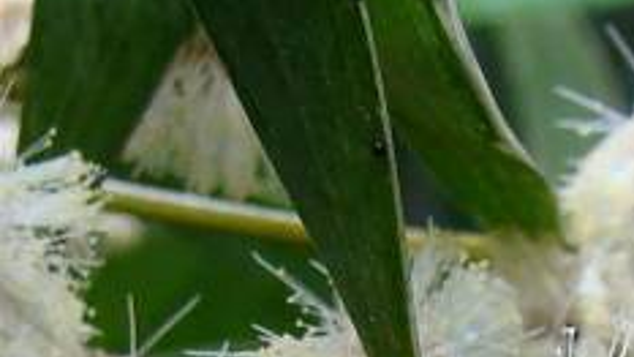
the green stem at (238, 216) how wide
0.001 m
